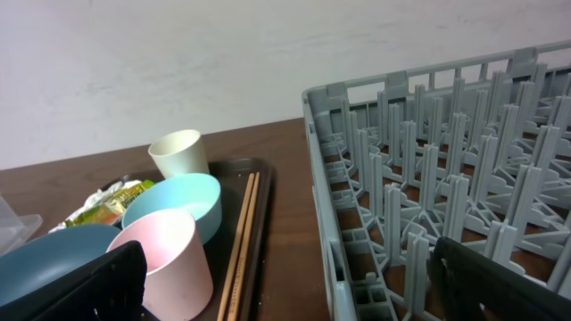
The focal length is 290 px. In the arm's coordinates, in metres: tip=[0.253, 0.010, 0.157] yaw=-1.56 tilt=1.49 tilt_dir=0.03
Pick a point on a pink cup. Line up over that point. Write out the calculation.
Pink cup: at (170, 262)
Spot straight below the gripper: below the image
Gap right in the image: about -0.102 m
Gap up in the image: about 0.083 m
Image right, in the arm's axes = (cos(yaw), sin(yaw)) = (cos(-1.56), sin(-1.56)) = (0.011, -1.000)
Image up, in the arm's axes = (-sin(yaw), cos(yaw)) = (1.000, 0.011)
Move = gap right * image right + gap up * image up = -0.102 * (0.011, -1.000) + 0.083 * (1.000, 0.011) = (0.082, 0.103) m
New position = tip + move = (0.253, 0.010) + (0.082, 0.103) = (0.335, 0.113) m
Distance to move = sqrt(0.082^2 + 0.103^2) = 0.132 m
Lined up before the move (within 0.02 m)? 0.132 >= 0.02, so no
